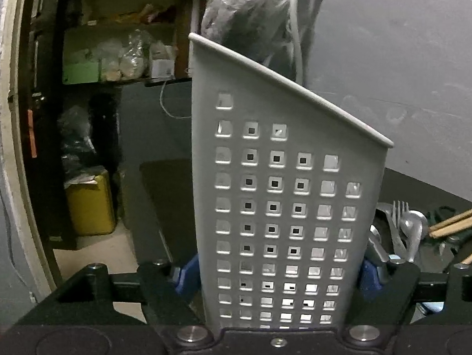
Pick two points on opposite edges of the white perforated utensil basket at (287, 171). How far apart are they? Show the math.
Real size ~ 6.7 cm
Opposite edges: (193, 182), (381, 179)
Apparent size = sqrt((381 - 193)**2 + (182 - 179)**2) = 188 px
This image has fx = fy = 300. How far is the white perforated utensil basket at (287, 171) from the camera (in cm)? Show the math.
Distance from the camera = focal length * real size / apparent size = 300 * 6.7 / 188 = 10.7 cm
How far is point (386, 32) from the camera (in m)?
0.570
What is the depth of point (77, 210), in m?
1.358
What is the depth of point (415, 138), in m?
0.559
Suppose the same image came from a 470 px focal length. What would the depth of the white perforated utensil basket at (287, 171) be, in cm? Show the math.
Distance from the camera = focal length * real size / apparent size = 470 * 6.7 / 188 = 16.8 cm
